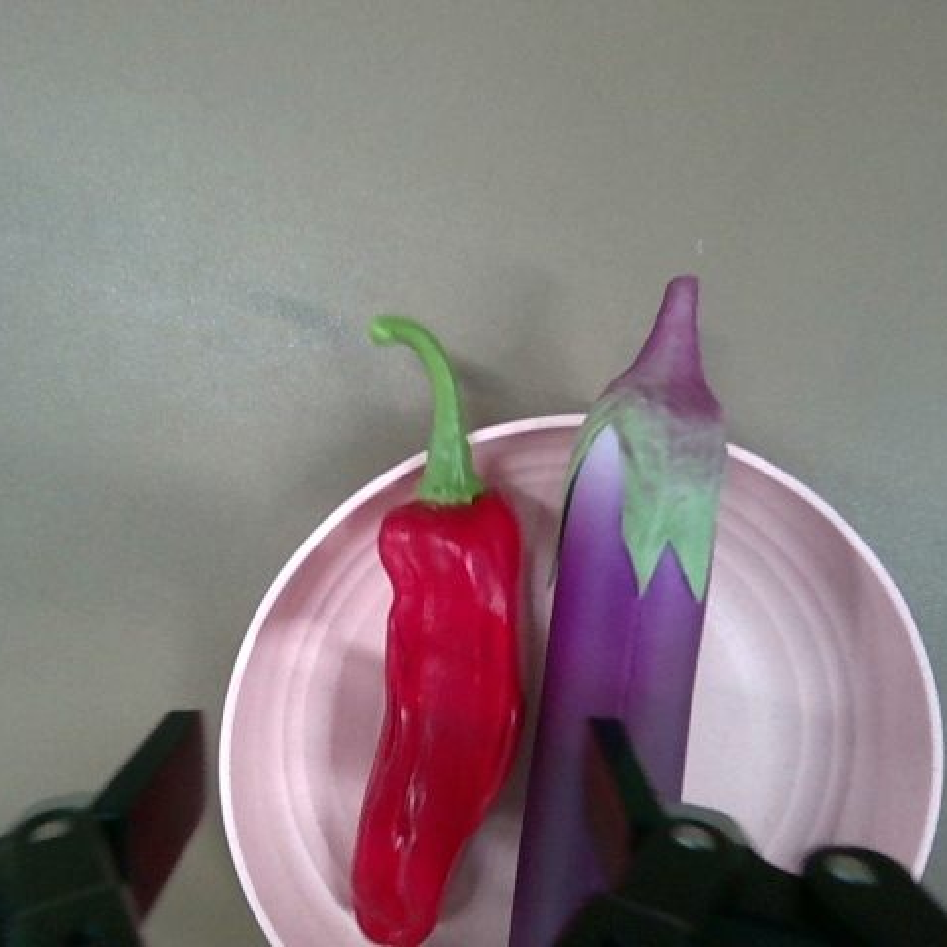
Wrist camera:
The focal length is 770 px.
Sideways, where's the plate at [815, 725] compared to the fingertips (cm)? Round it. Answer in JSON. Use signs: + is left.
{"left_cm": -12}

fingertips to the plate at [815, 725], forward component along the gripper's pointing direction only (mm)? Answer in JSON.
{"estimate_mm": 60}

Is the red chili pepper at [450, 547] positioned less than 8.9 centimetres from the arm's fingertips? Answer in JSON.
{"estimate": true}

